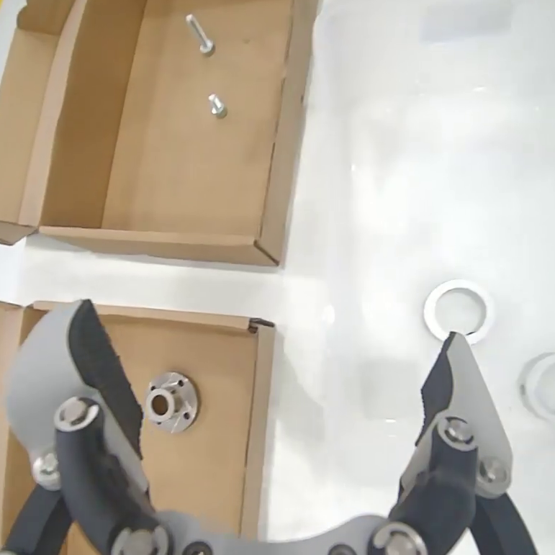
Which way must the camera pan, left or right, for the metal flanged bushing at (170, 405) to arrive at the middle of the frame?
left
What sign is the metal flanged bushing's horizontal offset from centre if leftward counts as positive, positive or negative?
positive
